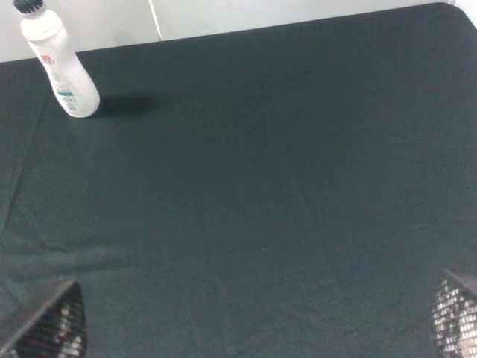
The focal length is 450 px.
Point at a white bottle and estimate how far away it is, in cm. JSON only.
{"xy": [59, 71], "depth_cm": 49.9}
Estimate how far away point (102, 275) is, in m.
0.419
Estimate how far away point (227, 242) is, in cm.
43.5
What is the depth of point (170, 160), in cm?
50.6
